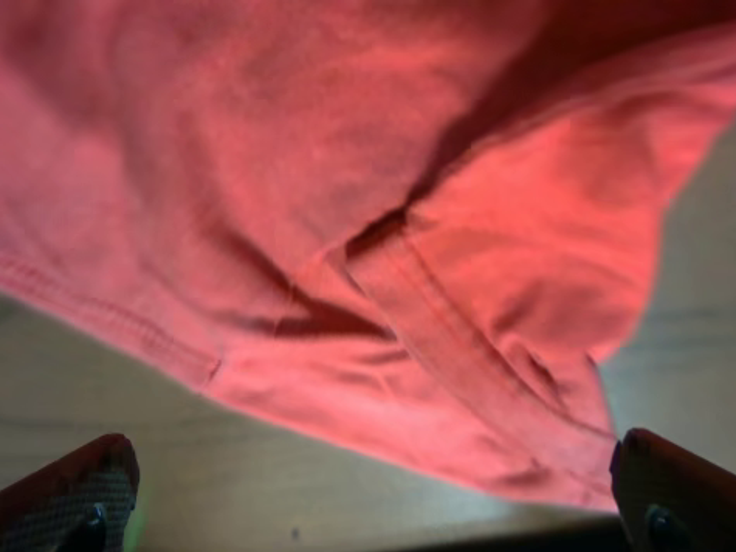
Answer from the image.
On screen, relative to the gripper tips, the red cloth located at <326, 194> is higher.
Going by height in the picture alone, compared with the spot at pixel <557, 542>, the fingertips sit higher.
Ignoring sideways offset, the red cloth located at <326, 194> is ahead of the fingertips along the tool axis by 0.059 m.
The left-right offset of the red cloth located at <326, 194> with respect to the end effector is 0.012 m to the left.
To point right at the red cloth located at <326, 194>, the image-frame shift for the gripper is up.
